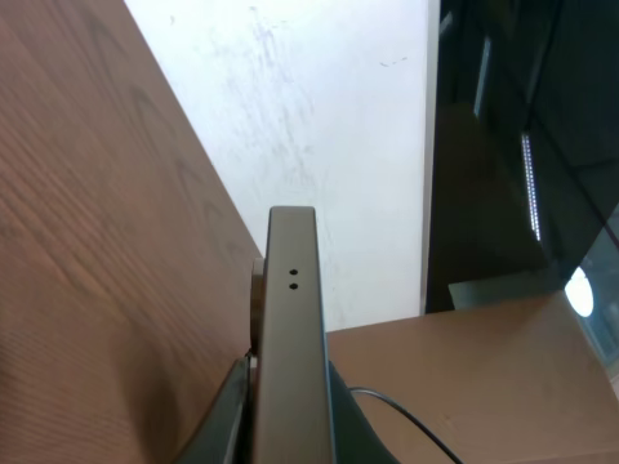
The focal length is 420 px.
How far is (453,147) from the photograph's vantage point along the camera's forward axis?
0.754 m

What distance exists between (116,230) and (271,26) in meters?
0.328

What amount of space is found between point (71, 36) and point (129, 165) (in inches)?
4.95

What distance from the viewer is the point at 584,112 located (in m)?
0.754

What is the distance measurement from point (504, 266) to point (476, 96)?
588mm

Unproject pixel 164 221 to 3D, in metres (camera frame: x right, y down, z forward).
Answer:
(-0.169, -0.013, 0.482)

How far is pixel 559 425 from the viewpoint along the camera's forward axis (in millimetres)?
1019

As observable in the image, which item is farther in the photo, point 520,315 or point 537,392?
point 520,315

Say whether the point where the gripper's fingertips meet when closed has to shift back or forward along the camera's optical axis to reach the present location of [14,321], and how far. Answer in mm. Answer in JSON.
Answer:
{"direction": "forward", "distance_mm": 156}

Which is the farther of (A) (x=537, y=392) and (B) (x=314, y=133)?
(A) (x=537, y=392)

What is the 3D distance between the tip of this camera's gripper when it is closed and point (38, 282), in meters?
0.255

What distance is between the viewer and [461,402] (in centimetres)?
108.7

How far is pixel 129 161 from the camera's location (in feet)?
1.407

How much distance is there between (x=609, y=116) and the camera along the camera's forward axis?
77.8cm

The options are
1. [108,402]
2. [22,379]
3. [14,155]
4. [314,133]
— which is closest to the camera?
[22,379]

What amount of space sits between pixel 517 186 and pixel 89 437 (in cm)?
85.1

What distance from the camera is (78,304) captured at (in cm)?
31.1

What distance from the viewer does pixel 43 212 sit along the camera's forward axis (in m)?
0.292

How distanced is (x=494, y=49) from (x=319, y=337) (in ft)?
2.152

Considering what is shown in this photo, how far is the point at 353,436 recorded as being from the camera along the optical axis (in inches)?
2.46

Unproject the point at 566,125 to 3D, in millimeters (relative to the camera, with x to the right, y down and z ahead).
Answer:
(462, -192, 764)

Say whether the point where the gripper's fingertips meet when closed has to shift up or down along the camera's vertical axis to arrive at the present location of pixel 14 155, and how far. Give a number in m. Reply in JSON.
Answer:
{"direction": "up", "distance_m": 0.086}

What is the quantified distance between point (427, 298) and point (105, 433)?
39.68 inches

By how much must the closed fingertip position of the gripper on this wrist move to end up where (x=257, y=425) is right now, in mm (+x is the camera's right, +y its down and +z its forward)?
(-5, -2, -27)

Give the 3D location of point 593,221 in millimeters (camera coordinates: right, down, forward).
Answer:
(684, -27, 1024)

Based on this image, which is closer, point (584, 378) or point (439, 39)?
point (439, 39)

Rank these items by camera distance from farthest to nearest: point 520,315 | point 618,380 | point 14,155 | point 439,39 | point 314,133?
point 618,380 → point 520,315 → point 314,133 → point 439,39 → point 14,155
